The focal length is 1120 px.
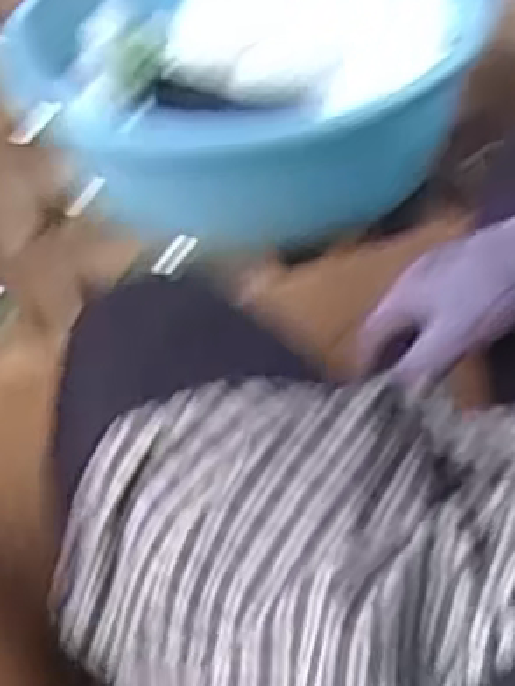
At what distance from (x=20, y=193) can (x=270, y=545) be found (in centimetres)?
56.3

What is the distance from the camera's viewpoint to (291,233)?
0.846 meters

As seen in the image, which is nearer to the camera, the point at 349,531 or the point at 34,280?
the point at 349,531

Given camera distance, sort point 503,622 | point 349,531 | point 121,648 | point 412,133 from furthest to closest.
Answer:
point 412,133, point 121,648, point 349,531, point 503,622

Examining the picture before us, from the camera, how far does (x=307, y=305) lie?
0.838 meters

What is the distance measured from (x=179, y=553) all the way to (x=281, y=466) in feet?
0.192

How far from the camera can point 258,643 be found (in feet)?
1.499

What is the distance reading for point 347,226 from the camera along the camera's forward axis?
85.8 centimetres

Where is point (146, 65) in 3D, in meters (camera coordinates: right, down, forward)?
(-0.086, -0.217, 0.892)

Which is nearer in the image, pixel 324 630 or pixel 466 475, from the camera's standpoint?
pixel 324 630

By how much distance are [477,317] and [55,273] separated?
37.6 centimetres

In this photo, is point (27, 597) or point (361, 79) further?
point (361, 79)

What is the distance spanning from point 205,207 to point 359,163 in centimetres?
11.4

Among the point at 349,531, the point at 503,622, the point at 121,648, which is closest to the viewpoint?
the point at 503,622

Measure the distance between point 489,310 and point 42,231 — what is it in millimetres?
388

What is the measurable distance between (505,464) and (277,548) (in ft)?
0.465

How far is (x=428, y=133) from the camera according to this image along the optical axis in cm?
79.2

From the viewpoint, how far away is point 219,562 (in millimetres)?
483

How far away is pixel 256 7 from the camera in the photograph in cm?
92.9

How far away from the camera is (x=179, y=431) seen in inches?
20.18

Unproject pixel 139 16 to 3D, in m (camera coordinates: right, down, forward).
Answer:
(-0.096, -0.267, 0.937)

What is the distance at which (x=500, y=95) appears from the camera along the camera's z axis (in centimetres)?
86.1

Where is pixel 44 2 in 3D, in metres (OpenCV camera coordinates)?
(-0.166, -0.266, 0.899)
